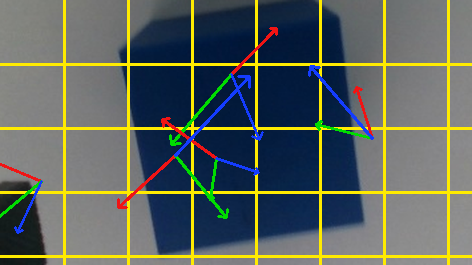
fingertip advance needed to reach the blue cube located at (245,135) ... 0.022 metres.
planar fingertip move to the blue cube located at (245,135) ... Left by 0.006 metres, up by 0.006 metres.
